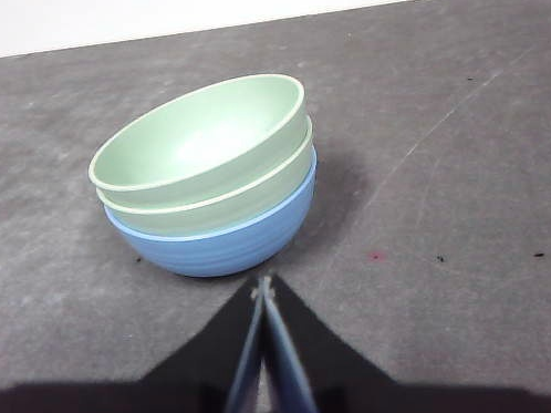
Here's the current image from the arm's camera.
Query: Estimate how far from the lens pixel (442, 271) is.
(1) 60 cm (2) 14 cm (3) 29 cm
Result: (3) 29 cm
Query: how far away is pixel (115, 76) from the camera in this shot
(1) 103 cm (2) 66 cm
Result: (2) 66 cm
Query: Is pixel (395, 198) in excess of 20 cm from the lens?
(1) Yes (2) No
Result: (1) Yes
